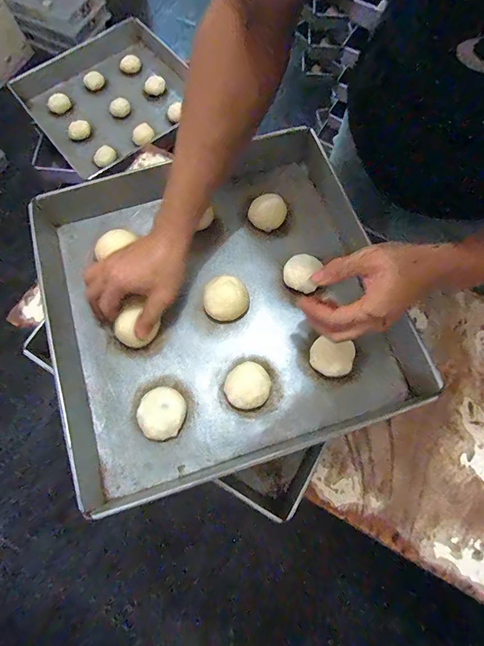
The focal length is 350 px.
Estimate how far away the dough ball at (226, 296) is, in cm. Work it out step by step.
Edges: (225, 275), (225, 323)
Real span: about 6.5 cm
Span in pixels = 323 - 275 = 48 px
Depth = focal length * real span / span in pixels = 350 * 6.5 / 48 = 47.4 cm
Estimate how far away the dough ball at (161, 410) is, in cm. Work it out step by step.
Edges: (161, 386), (161, 441)
Real span: about 6.8 cm
Span in pixels = 441 - 386 = 55 px
Depth = focal length * real span / span in pixels = 350 * 6.8 / 55 = 43.3 cm
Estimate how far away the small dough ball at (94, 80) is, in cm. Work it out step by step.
Edges: (82, 81), (105, 81)
Real span: about 6.5 cm
Span in pixels = 105 - 82 = 23 px
Depth = focal length * real span / span in pixels = 350 * 6.5 / 23 = 98.9 cm
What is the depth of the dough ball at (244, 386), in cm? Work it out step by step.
Edges: (247, 361), (247, 411)
Real span: about 6.3 cm
Span in pixels = 411 - 361 = 50 px
Depth = focal length * real span / span in pixels = 350 * 6.3 / 50 = 44.1 cm
